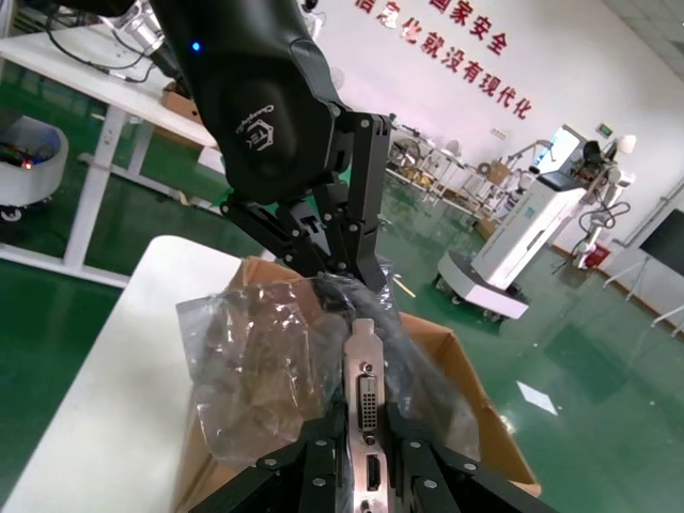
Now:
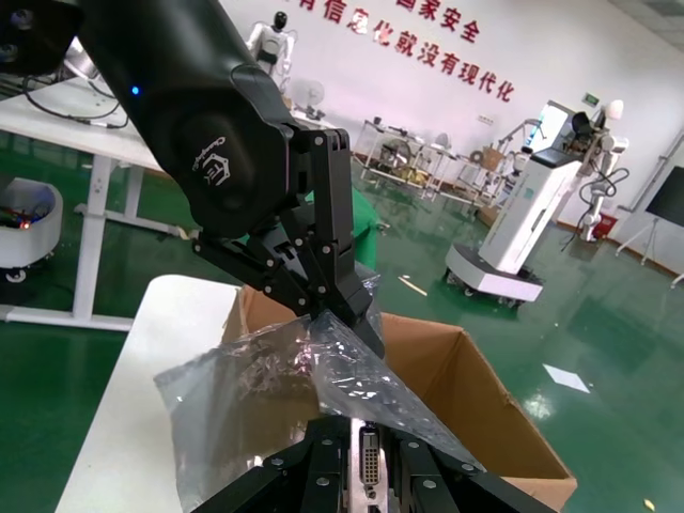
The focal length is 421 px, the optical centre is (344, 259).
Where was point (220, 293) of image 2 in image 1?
[221, 261]
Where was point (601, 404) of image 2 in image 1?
[565, 427]
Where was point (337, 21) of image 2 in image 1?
[367, 11]
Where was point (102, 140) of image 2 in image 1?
[118, 92]
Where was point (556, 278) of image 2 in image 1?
[542, 300]
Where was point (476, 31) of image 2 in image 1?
[503, 44]
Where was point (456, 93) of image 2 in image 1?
[474, 102]
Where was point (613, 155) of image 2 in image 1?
[618, 188]
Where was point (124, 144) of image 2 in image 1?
[140, 100]
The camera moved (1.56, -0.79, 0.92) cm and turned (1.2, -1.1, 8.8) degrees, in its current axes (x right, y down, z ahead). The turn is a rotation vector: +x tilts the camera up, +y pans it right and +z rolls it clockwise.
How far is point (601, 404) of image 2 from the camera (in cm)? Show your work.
In image 1: (565, 427)
Lens distortion: small
With the camera's turn undone = (565, 427) rotated by (-1.2, 1.1, -8.8) degrees = (602, 402)
Parallax in y = 402 - 404 = -2 px, too small to triangulate
Estimated depth ~ 243.2 cm
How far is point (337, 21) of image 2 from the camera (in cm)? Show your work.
In image 1: (367, 11)
Lens distortion: small
With the camera's turn undone = (367, 11) rotated by (-1.2, 1.1, -8.8) degrees = (338, 21)
Parallax in x = 338 - 337 = 1 px, too small to triangulate
Estimated depth ~ 577.9 cm
